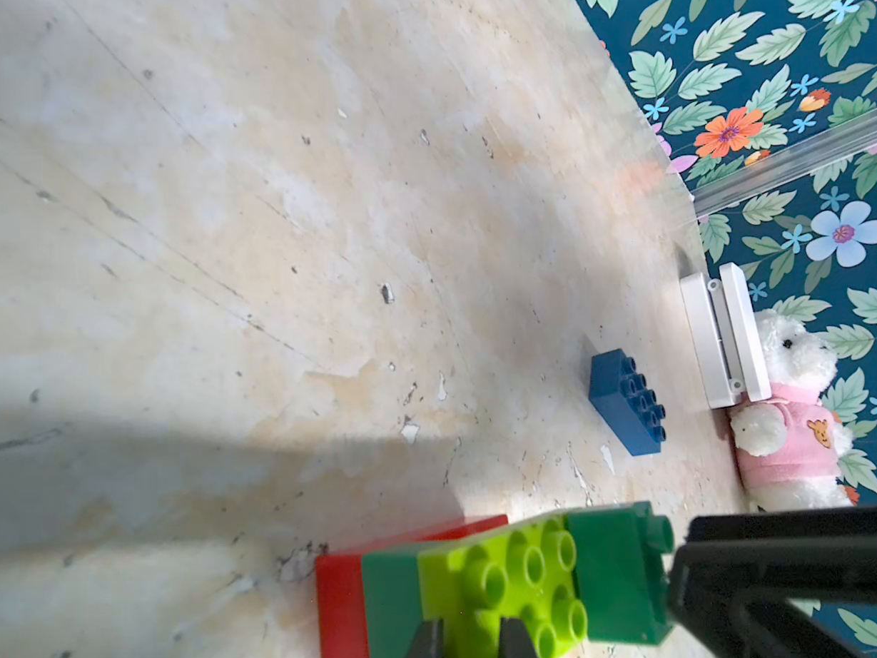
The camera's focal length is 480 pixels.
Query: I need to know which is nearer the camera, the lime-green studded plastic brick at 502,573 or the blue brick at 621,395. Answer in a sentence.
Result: From the camera's viewpoint, the closer of the lime-green studded plastic brick at 502,573 and the blue brick at 621,395 is the lime-green studded plastic brick.
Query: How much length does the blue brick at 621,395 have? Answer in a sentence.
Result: The real-world length of the blue brick at 621,395 comes to approximately 67 millimetres.
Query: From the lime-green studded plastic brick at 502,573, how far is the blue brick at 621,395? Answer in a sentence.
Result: The distance separating the lime-green studded plastic brick at 502,573 and the blue brick at 621,395 is roughly 179 millimetres.
